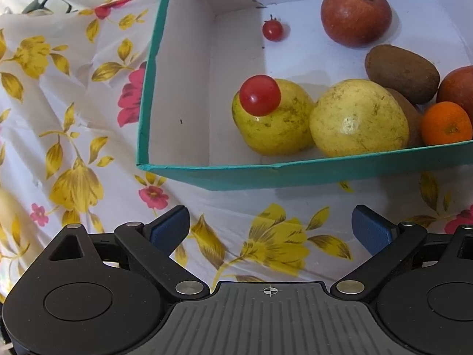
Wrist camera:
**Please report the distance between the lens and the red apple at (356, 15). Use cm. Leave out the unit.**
20.5

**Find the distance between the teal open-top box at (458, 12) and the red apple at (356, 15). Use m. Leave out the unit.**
0.143

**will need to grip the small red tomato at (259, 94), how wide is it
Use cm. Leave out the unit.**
2.6

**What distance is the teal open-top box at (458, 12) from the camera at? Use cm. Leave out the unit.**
22.4

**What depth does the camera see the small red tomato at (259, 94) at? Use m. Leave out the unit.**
0.168

